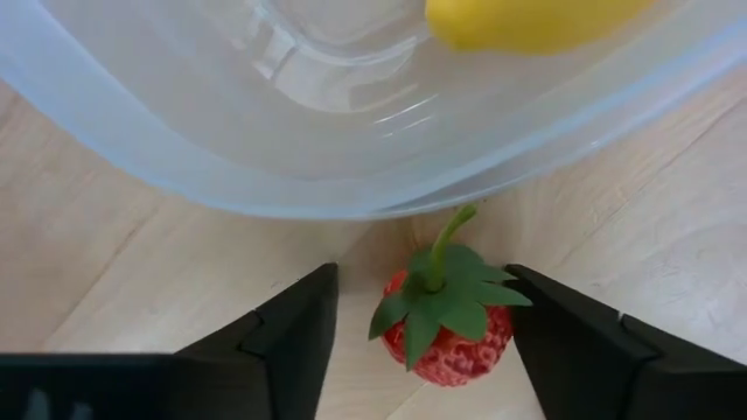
### From the jaws, how far left or right is the red strawberry located at (449,327), in m?
0.006 m to the right

### depth of the red strawberry located at (449,327)
(in m)
~0.084 m

